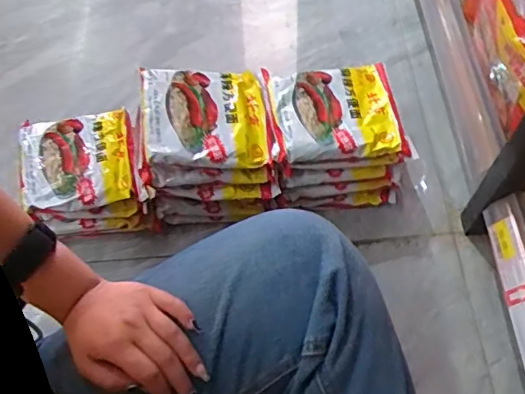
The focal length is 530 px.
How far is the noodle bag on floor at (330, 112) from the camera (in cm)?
63.7
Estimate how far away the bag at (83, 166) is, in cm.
66.4
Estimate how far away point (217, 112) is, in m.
0.590
